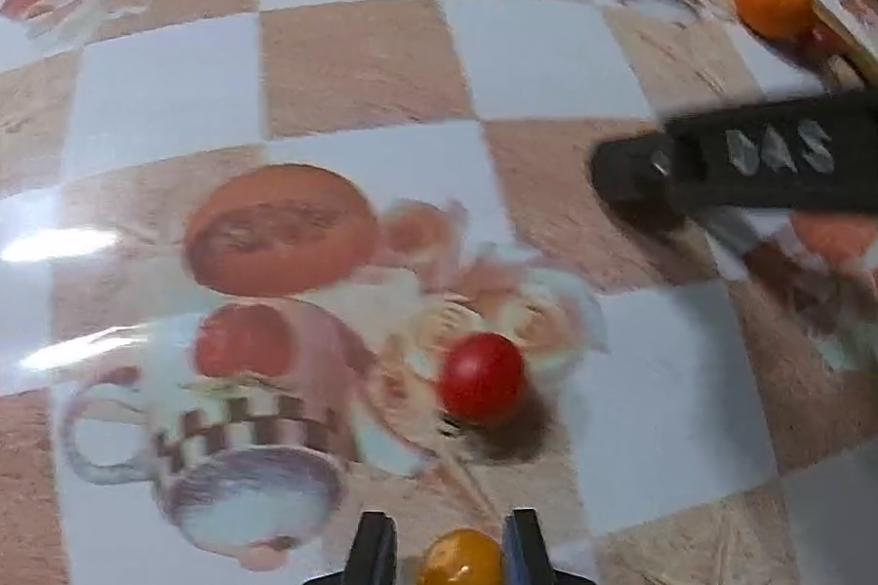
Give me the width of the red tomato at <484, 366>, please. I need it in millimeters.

approximately 20 millimeters

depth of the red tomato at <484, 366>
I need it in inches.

approximately 5.3 inches

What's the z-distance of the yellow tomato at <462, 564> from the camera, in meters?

approximately 0.118 meters

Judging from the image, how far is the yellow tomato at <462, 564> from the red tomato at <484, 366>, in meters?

approximately 0.044 meters

